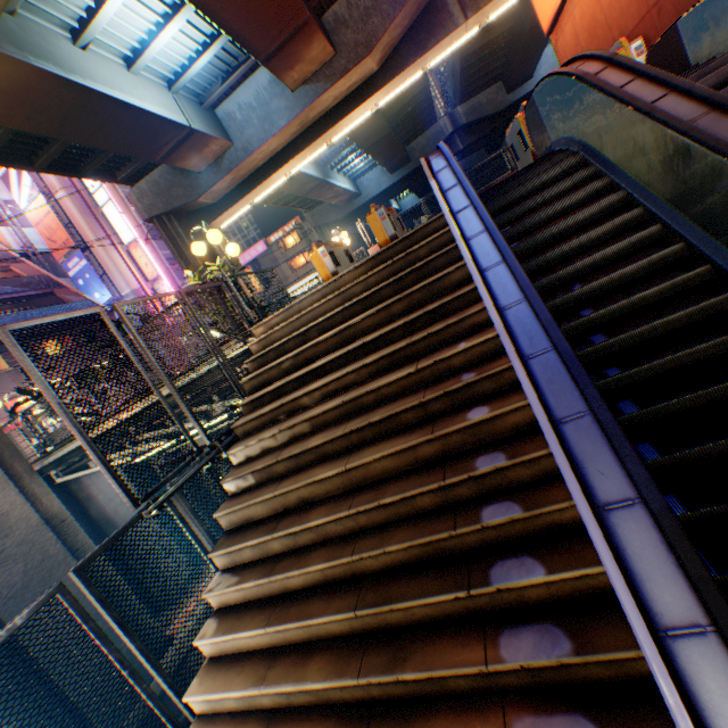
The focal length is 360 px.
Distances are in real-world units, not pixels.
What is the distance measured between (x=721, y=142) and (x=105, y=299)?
3626 centimetres

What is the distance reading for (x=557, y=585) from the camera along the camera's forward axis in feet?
8.21

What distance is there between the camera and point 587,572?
239 cm

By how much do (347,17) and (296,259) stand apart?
40627 millimetres

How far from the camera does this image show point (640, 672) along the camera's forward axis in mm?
2137

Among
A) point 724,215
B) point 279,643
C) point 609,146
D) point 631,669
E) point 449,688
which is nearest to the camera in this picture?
point 631,669

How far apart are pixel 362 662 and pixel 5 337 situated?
4572 mm

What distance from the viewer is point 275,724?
305cm

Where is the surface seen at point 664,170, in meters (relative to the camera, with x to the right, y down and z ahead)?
(2.87, -1.85, 3.47)

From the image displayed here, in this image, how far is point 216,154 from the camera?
15.7 metres

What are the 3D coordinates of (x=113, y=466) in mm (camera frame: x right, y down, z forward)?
(-2797, 1148, 4059)

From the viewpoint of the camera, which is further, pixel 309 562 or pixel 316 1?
pixel 316 1

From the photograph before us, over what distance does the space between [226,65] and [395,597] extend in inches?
693

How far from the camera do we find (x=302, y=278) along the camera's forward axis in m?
52.7

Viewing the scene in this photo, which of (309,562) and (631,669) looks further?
(309,562)

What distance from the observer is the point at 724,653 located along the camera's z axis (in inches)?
60.2

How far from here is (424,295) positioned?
486 cm

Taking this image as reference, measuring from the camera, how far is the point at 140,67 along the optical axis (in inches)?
446

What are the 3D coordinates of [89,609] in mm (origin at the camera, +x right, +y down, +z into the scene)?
(-6539, 5835, 8664)

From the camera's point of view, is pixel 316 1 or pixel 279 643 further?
pixel 316 1

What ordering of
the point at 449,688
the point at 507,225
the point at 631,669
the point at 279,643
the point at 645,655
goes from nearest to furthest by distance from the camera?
the point at 645,655
the point at 631,669
the point at 449,688
the point at 279,643
the point at 507,225

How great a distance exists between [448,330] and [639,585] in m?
2.88

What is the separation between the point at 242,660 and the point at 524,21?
2973 centimetres
